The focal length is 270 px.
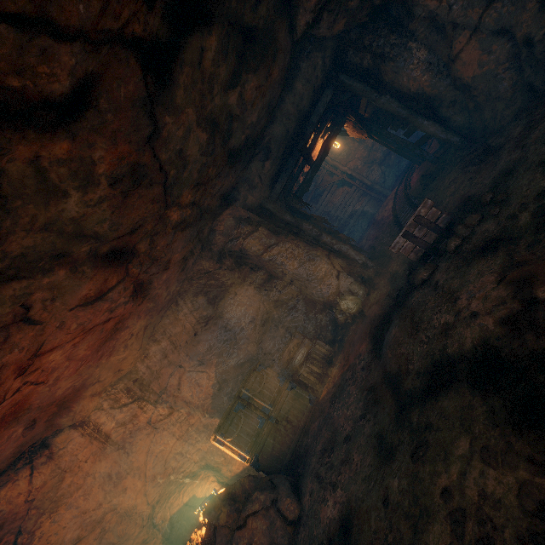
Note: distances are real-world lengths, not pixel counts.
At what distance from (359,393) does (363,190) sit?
44.2 ft

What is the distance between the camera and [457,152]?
7633mm

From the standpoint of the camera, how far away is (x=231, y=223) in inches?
343

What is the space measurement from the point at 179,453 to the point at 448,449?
8.51 m

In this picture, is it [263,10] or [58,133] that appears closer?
[58,133]

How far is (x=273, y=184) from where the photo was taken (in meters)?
9.61

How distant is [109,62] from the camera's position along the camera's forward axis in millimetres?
2584

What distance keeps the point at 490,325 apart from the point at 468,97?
264 inches

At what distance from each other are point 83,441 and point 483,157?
1156cm

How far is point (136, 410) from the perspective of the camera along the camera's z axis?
7.91 metres

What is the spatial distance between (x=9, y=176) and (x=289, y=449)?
22.7 ft

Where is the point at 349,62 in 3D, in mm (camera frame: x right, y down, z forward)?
(2188, -5961, 7738)

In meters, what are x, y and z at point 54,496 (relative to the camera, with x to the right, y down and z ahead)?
(-5.04, 5.20, 6.32)

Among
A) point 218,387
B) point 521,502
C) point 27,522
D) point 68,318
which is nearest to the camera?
point 521,502

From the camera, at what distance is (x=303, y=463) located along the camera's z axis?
559 cm

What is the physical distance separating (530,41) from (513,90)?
0.85 m

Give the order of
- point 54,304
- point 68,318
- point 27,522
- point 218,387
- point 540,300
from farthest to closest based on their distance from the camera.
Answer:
point 218,387 → point 27,522 → point 68,318 → point 54,304 → point 540,300

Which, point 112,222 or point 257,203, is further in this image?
point 257,203

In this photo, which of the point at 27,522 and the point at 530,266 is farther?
the point at 27,522

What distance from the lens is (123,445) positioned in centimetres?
796

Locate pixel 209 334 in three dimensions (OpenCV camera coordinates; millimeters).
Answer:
(-2301, 2239, 9883)

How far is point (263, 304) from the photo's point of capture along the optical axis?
384 inches

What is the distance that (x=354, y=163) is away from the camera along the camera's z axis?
1636 cm
